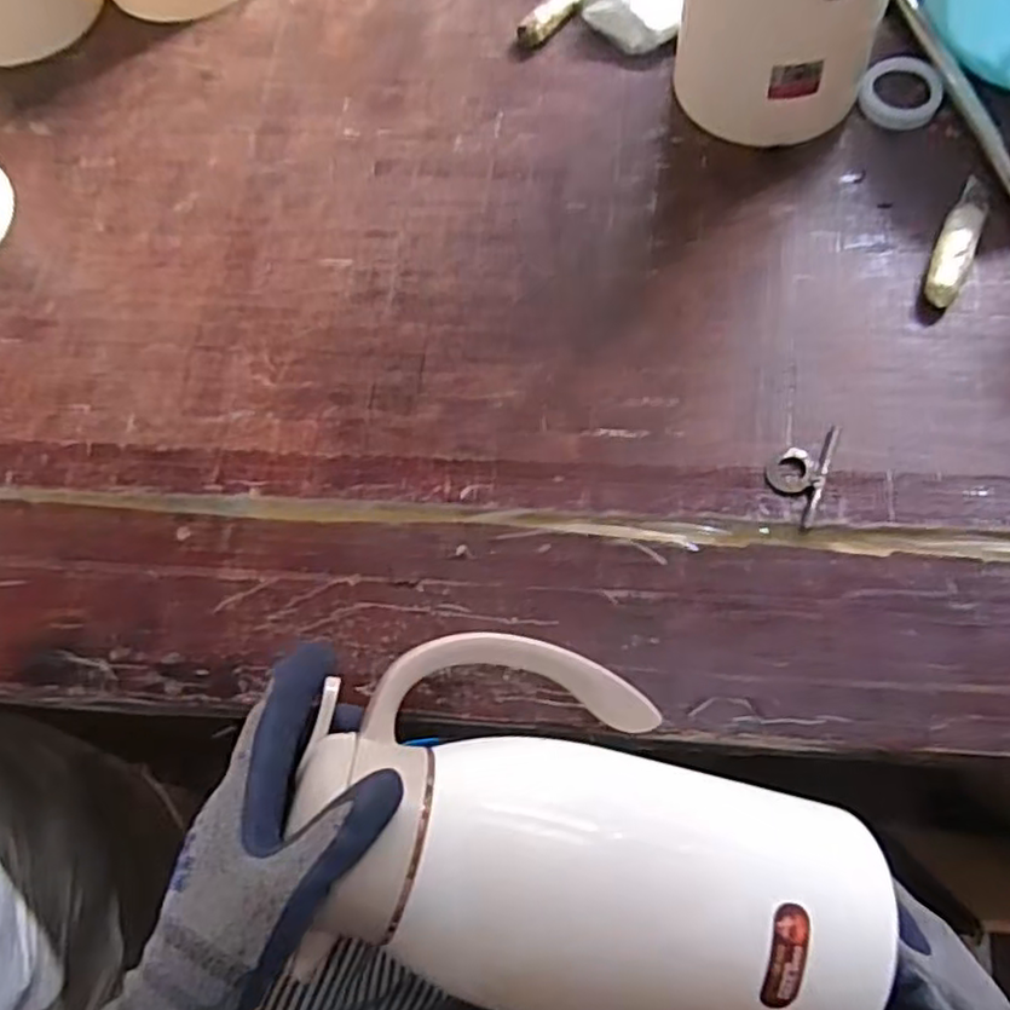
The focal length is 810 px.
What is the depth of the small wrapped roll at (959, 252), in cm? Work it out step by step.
Opposite edges: (977, 177), (932, 311)
Real span ≈ 9.7 cm
Span in the image = √((977 − 932)² + (311 − 177)²) = 141 px
Depth = focal length × real span / span in the image = 810 × 9.7 / 141 = 55.7 cm
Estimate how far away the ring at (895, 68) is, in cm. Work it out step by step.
Opposite edges: (857, 94), (944, 94)
Real span ≈ 6.4 cm
Span in the image = 944 − 857 = 87 px
Depth = focal length × real span / span in the image = 810 × 6.4 / 87 = 59.6 cm
